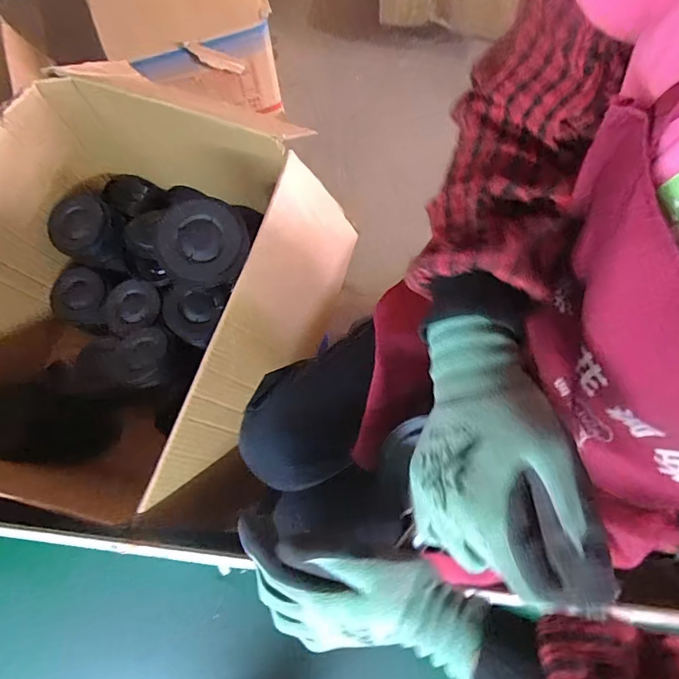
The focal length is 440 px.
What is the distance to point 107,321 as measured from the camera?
34.11 inches

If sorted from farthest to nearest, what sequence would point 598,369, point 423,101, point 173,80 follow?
point 423,101, point 173,80, point 598,369

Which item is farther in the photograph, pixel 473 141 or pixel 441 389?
pixel 473 141

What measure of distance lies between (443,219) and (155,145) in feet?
2.362

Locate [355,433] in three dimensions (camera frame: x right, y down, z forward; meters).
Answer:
(0.016, 0.096, 0.453)

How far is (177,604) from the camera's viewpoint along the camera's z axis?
0.494 m

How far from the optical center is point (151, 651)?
0.486 m

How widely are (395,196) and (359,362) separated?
1432mm

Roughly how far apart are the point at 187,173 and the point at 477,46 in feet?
4.011

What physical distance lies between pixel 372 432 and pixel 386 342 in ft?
0.291

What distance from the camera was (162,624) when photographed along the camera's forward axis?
0.491 metres

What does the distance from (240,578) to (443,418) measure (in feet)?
1.234

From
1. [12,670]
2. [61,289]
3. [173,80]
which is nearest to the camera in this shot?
[12,670]

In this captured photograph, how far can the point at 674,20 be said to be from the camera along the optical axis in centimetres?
18.7

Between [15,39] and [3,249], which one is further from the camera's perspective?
[15,39]

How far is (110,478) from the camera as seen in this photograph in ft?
2.835

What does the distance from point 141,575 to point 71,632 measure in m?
0.094

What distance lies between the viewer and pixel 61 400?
80.4cm

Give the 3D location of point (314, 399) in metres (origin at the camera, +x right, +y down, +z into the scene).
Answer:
(-0.026, 0.062, 0.460)

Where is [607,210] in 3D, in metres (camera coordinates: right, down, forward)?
(0.140, -0.068, 0.232)

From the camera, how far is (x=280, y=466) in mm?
436

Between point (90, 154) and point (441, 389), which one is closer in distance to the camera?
point (441, 389)

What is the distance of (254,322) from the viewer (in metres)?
0.653
